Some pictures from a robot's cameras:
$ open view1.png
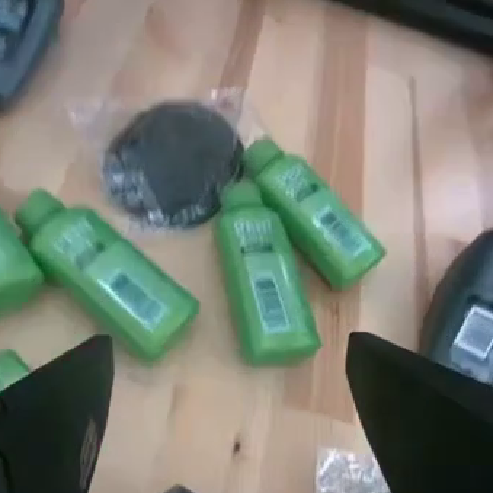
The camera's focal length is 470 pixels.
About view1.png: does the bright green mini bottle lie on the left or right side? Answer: right
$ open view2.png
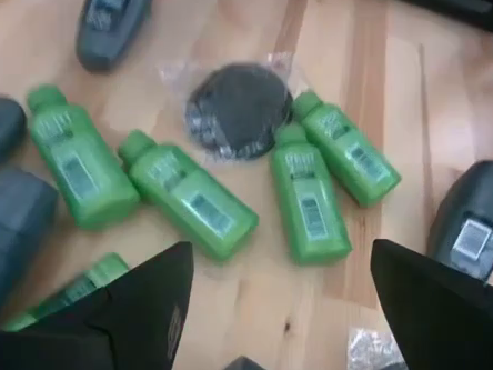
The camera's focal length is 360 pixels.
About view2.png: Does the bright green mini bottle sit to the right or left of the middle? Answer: right
